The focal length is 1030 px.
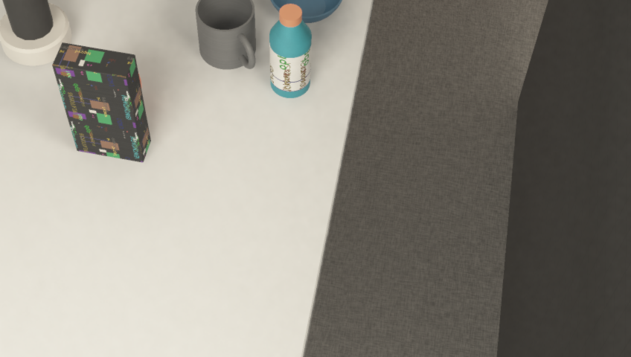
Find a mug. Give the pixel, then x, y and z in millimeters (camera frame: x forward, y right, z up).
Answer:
[227,42], at (1451, -124, 191)

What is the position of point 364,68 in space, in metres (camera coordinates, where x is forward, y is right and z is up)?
(2.625, 0.126, 0.281)

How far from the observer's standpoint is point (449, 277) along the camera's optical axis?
2294 millimetres

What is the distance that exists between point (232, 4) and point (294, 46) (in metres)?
0.166

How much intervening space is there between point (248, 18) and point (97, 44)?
0.227m

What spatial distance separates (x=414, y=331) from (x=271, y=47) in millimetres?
996

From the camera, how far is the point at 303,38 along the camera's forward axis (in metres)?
1.388

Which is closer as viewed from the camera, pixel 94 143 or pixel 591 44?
pixel 94 143

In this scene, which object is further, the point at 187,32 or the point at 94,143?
the point at 187,32

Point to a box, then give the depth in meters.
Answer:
(103, 101), 1.304 meters

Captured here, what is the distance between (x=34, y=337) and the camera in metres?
1.257

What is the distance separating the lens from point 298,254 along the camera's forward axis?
1.330 meters

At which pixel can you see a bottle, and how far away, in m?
(290, 53), 1.393 m

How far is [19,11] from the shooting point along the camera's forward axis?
4.682ft

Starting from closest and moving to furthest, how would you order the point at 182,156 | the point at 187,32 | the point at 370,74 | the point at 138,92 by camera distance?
the point at 138,92 → the point at 182,156 → the point at 187,32 → the point at 370,74

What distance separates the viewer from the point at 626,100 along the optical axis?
1.293 m

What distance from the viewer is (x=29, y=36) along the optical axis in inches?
57.83

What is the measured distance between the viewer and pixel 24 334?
125.9 cm

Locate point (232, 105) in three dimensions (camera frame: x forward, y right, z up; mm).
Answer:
(1462, -118, 103)

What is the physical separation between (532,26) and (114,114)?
1.654 meters
